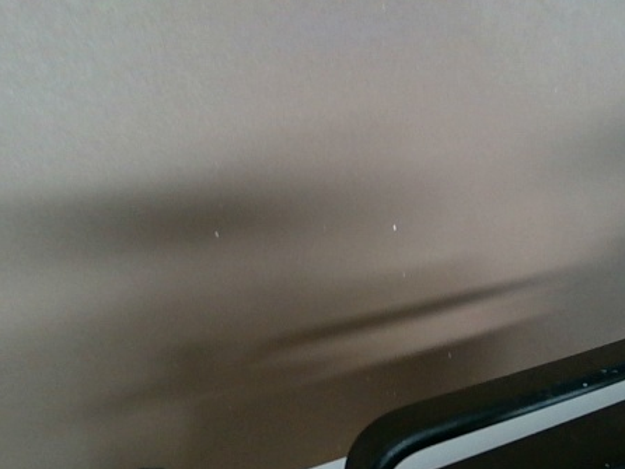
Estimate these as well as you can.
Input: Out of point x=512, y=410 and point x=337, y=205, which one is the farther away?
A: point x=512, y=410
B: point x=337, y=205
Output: B
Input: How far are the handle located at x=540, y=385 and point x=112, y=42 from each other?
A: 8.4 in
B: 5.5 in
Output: A
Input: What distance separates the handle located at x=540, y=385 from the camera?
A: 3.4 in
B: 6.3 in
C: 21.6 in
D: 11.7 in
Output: B
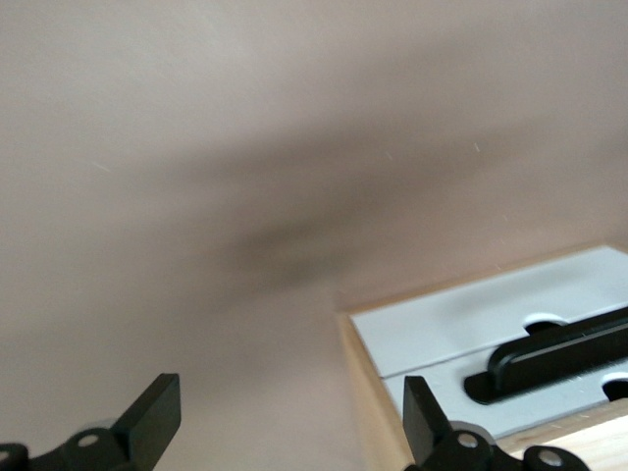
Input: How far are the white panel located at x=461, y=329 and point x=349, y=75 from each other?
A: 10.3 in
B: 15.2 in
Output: A
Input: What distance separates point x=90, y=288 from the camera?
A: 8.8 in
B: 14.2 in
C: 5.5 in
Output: B
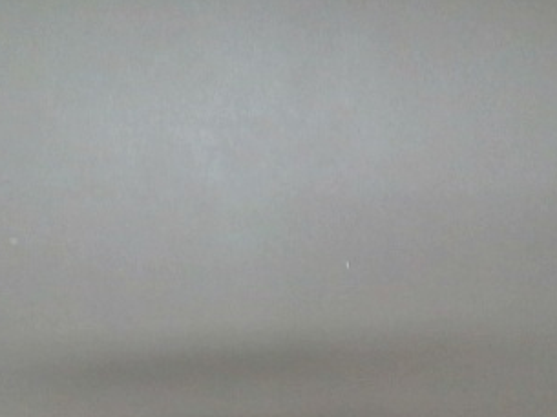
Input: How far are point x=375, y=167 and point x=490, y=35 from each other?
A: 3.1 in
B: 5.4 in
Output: B
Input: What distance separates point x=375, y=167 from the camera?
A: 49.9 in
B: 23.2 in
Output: B
